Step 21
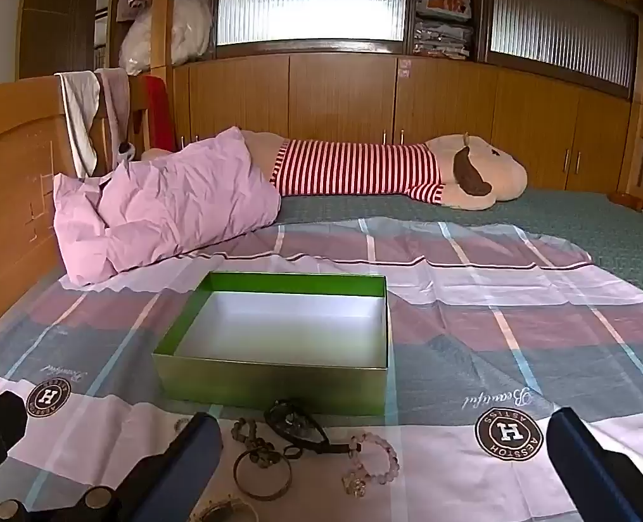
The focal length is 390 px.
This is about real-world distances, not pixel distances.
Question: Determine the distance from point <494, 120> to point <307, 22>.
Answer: Roughly 80.3 cm.

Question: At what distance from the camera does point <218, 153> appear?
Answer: Roughly 95.4 cm.

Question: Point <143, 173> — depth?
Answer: Roughly 84.8 cm.

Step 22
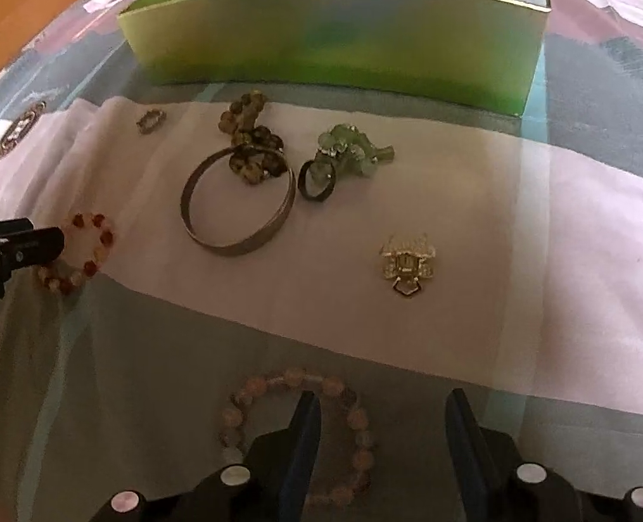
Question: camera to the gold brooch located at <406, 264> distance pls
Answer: Roughly 14.6 cm.

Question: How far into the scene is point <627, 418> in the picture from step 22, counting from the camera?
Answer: Roughly 10.7 cm.

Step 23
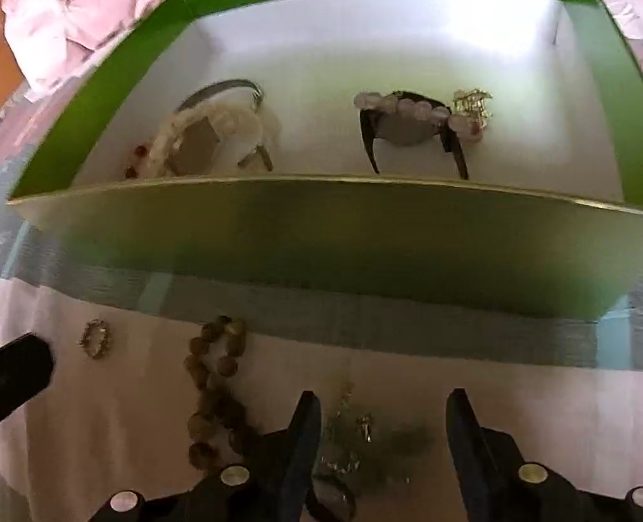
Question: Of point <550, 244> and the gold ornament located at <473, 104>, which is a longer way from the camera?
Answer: The gold ornament located at <473, 104>.

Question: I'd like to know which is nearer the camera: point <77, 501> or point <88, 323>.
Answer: Point <77, 501>.

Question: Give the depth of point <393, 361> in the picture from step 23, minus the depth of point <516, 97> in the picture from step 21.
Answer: -114.1 cm.

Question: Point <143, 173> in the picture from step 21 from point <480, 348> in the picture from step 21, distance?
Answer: Roughly 80.7 cm.

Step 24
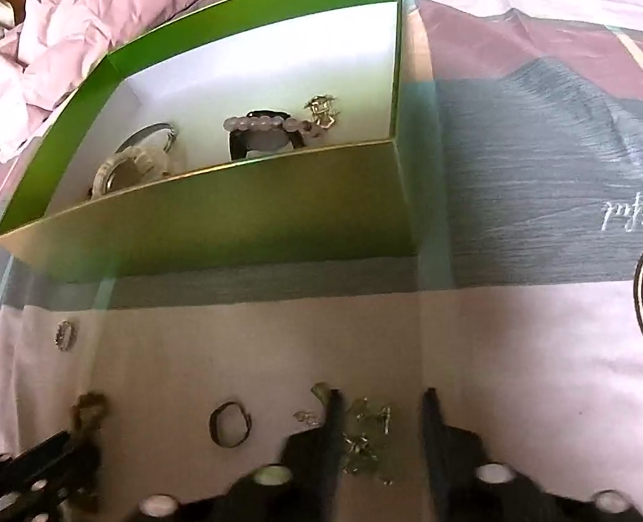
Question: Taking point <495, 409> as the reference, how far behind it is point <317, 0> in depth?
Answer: Roughly 11.6 cm.

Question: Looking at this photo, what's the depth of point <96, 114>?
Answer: Roughly 29.6 cm.

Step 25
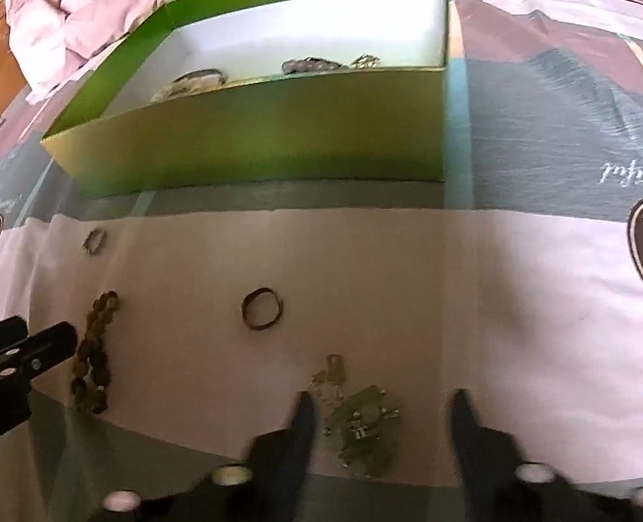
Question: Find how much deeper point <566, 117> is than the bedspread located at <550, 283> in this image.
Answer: Roughly 5.1 cm.

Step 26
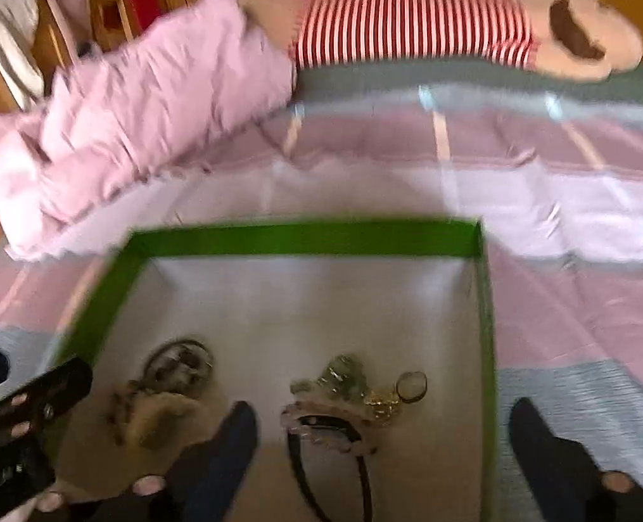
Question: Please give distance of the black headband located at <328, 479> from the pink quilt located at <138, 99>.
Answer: Roughly 55.4 cm.

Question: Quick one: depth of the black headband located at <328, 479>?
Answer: Roughly 20.1 cm.

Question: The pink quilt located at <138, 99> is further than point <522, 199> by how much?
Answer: Roughly 15.7 cm.

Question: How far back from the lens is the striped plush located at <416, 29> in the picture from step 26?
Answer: Roughly 72.9 cm.

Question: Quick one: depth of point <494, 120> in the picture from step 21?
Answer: Roughly 132.5 cm.

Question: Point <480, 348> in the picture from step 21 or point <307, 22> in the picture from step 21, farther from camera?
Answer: Point <307, 22> in the picture from step 21.

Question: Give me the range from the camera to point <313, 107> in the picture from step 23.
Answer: Roughly 21.6 cm.

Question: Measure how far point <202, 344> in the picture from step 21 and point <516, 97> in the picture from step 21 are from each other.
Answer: Roughly 139.2 cm.

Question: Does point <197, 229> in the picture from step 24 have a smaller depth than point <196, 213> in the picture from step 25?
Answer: Yep.

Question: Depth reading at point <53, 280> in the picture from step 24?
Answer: Roughly 25.8 cm.

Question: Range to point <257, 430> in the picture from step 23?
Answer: Roughly 13.9 cm.

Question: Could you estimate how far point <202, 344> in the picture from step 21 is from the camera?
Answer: Roughly 54.3 cm.

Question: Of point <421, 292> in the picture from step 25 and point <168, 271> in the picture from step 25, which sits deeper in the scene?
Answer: Point <168, 271> in the picture from step 25.

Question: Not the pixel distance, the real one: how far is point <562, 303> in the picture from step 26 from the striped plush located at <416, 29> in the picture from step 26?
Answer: Roughly 72.6 cm.

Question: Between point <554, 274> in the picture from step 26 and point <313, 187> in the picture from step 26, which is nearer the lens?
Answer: Point <554, 274> in the picture from step 26.

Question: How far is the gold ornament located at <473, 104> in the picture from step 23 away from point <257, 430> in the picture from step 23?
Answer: Roughly 17.9 cm.

